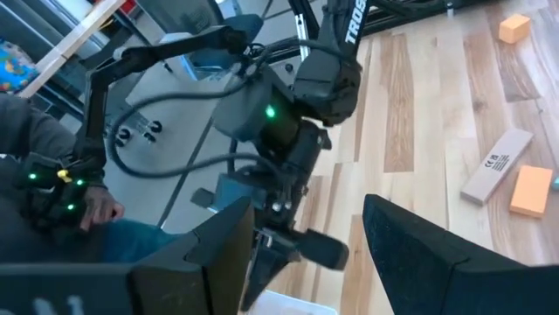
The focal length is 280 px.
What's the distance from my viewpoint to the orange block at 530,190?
Close to 0.338 meters.
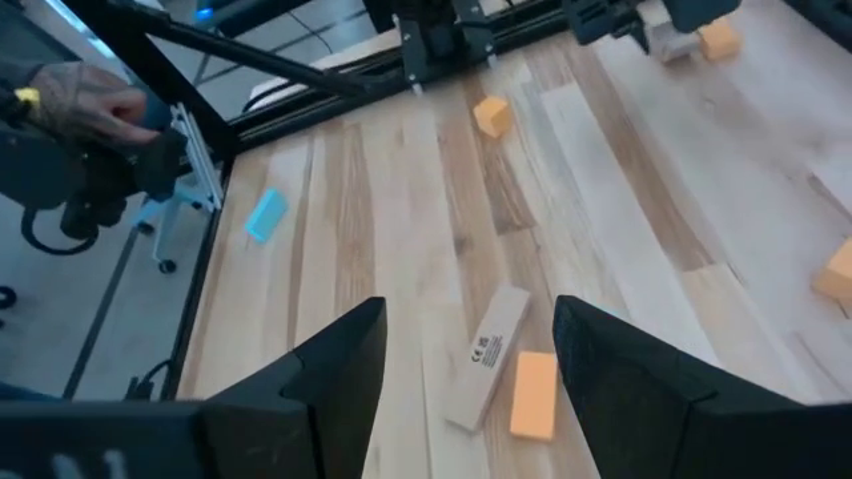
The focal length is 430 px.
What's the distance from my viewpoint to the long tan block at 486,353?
Close to 0.349 meters.
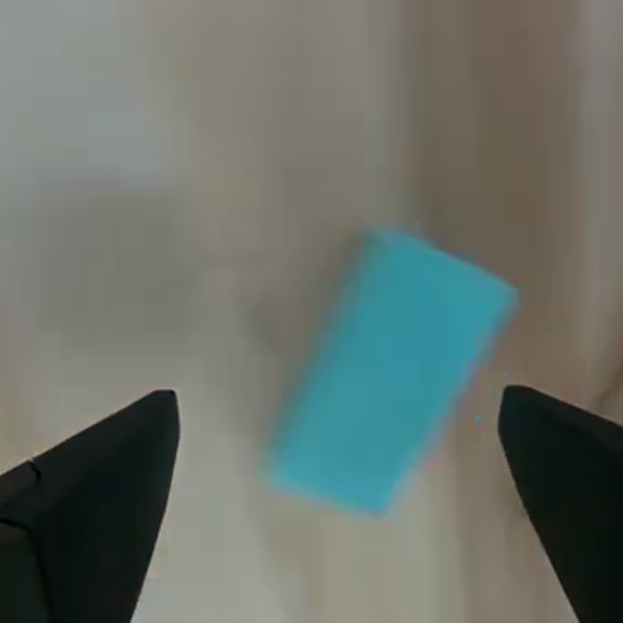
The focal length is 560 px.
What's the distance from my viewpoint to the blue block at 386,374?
Close to 0.124 meters.
